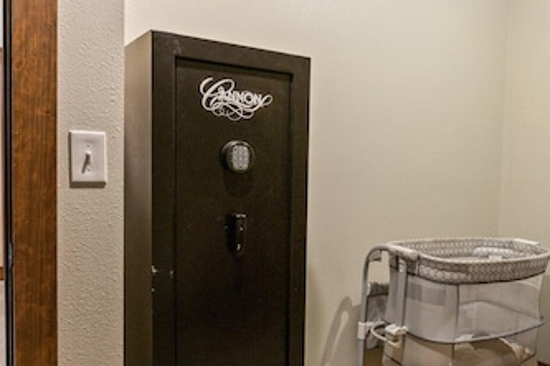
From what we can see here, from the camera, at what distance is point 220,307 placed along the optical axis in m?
1.60

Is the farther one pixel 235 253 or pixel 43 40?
pixel 235 253

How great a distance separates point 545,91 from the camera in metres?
2.51

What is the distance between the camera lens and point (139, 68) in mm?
1544

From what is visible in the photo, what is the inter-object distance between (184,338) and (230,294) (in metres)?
0.18

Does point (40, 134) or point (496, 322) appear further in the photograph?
point (496, 322)

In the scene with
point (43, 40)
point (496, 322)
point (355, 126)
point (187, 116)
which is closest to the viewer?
point (43, 40)

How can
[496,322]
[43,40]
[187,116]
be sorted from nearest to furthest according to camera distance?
[43,40] < [187,116] < [496,322]

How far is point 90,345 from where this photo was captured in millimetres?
1313

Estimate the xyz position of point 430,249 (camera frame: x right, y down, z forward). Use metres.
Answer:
(0.70, 0.30, 2.25)

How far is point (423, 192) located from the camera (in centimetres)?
254

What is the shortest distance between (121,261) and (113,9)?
0.60m

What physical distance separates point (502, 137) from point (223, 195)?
6.09ft

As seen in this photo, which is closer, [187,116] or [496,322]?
[187,116]

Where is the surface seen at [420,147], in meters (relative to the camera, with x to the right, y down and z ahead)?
(0.73, -0.18, 2.51)

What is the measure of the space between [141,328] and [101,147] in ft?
1.90

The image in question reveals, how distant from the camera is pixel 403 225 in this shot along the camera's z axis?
2.50 meters

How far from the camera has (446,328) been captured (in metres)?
1.86

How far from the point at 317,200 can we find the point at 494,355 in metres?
0.96

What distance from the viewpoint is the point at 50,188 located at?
1252 mm

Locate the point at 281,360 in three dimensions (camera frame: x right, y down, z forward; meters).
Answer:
(0.03, 0.58, 1.71)

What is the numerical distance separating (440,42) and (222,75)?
4.75 feet

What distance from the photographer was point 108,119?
1.30m
